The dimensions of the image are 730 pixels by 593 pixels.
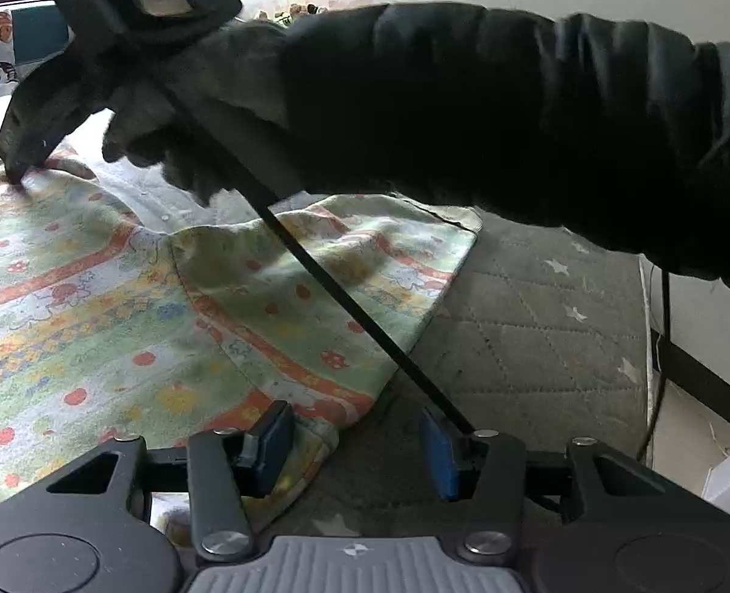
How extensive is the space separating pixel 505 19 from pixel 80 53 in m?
0.181

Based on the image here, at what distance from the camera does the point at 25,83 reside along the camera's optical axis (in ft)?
0.478

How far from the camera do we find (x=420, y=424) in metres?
0.193

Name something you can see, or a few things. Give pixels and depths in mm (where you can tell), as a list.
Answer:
- black cable [343,302]
- green baby garment [51,315]: 172 mm

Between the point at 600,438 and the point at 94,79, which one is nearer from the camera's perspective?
the point at 94,79

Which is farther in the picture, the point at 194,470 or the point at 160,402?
the point at 160,402

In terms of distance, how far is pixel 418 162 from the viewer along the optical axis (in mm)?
188

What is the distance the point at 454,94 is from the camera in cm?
16.6

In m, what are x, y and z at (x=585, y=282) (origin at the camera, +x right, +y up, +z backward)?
(0.190, 0.013, -0.357)

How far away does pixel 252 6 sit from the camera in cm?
184.9

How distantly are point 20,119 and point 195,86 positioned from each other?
3.53 inches

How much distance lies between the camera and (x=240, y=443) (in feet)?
0.344

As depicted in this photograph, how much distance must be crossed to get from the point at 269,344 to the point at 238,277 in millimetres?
48

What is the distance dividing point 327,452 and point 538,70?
0.172 m

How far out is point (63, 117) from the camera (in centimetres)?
16.9

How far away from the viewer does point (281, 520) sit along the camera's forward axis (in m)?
0.140

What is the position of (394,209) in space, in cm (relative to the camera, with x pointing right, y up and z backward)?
(2.2, 6.6, -34.3)

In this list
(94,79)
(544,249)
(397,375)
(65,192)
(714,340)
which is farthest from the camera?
(714,340)
